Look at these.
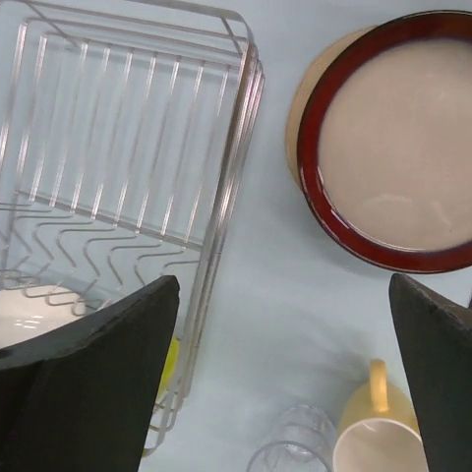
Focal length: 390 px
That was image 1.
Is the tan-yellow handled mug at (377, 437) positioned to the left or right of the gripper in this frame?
Right, as far as I can tell.

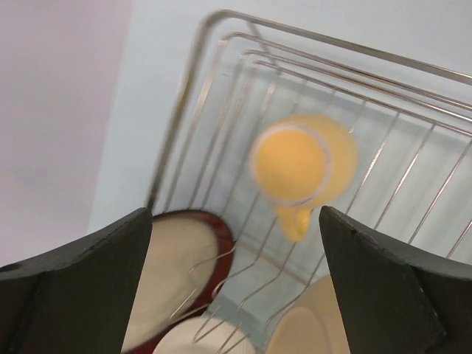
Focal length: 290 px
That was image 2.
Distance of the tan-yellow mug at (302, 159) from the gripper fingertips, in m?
roughly 0.065 metres

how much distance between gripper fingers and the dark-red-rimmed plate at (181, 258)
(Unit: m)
It's 0.170 metres.

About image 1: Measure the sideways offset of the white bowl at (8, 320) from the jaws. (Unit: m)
Probably 0.307 metres left.

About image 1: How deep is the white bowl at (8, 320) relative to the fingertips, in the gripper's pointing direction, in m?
It's 0.118 metres.

